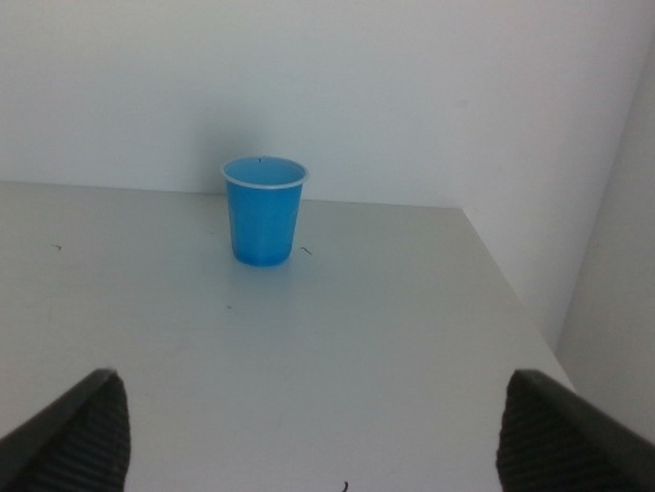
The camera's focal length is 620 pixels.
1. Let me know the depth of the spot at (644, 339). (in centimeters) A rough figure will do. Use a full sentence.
The spot at (644, 339) appears at a camera distance of 59 centimeters.
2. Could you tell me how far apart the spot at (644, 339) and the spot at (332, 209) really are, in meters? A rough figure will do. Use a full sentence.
The distance separating the spot at (644, 339) and the spot at (332, 209) is roughly 0.31 meters.
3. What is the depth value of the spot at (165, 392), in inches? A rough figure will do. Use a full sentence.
The spot at (165, 392) sits 14 inches from the camera.
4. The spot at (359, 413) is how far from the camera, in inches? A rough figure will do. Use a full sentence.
Relative to the camera, the spot at (359, 413) sits at a depth of 14 inches.
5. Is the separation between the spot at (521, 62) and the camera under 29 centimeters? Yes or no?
No
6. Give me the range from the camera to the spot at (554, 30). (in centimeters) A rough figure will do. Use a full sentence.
From the viewpoint of this photo, the spot at (554, 30) is 59 centimeters away.
